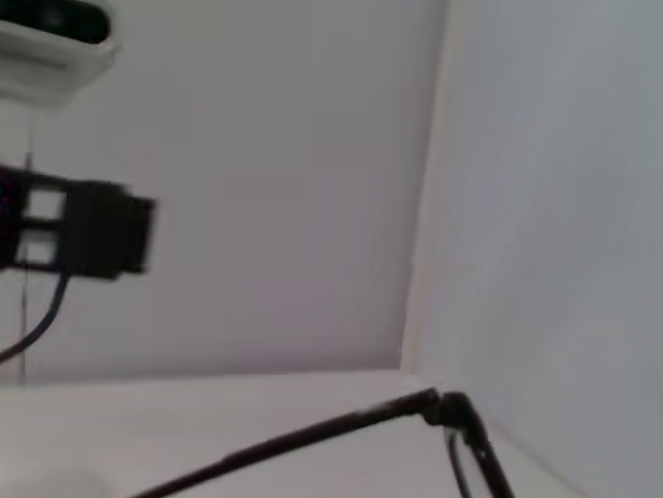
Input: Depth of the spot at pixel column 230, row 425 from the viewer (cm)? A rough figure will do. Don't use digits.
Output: Sixty-six centimetres
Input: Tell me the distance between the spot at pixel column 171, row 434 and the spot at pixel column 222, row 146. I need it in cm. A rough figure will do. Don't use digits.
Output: Twenty-five centimetres
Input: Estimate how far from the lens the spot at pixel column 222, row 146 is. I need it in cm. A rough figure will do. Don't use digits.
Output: Seventy-three centimetres
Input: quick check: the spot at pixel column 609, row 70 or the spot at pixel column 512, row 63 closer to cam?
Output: The spot at pixel column 609, row 70
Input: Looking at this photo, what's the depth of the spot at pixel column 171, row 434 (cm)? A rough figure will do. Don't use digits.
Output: Sixty-three centimetres
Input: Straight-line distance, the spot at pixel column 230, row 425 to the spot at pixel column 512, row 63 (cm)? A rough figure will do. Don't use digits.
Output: Thirty-seven centimetres
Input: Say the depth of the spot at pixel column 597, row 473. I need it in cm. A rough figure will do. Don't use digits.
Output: Sixty-one centimetres
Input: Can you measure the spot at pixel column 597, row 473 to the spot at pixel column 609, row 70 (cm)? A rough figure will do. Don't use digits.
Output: Twenty-nine centimetres
